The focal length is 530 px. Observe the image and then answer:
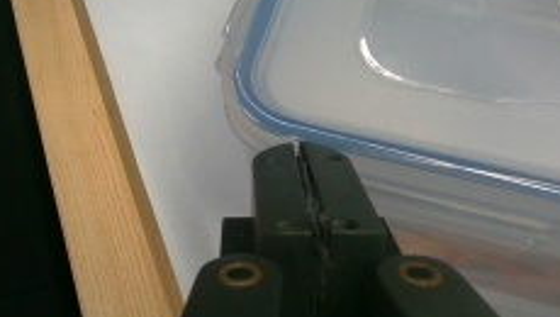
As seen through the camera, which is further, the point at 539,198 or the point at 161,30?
the point at 161,30

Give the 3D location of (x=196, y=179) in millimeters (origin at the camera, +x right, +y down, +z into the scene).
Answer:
(-29, 7, 180)

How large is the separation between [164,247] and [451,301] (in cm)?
11.9

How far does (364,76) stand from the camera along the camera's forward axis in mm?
160

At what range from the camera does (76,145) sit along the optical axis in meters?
0.19

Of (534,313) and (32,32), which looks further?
(32,32)

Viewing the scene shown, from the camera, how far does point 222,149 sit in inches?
7.34

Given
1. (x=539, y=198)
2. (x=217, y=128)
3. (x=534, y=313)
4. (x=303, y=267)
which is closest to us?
(x=303, y=267)

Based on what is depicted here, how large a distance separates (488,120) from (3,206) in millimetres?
216

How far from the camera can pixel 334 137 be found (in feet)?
0.47

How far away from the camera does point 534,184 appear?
134 millimetres

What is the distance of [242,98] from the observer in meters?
0.15

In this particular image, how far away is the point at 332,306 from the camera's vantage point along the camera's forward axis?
79mm

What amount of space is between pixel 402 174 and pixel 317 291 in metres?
0.07

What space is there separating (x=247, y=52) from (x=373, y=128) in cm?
4.6

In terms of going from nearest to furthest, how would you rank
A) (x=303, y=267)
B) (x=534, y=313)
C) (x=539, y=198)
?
(x=303, y=267)
(x=539, y=198)
(x=534, y=313)

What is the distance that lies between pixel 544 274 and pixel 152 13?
0.563 feet

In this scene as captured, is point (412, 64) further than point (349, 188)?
Yes

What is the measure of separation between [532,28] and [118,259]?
0.15 metres

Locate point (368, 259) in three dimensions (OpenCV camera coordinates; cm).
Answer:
(1.3, 1.5, 7.9)

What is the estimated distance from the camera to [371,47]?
0.17 m

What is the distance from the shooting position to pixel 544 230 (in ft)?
0.47

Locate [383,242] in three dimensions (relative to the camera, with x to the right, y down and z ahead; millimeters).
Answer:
(15, 12, 79)
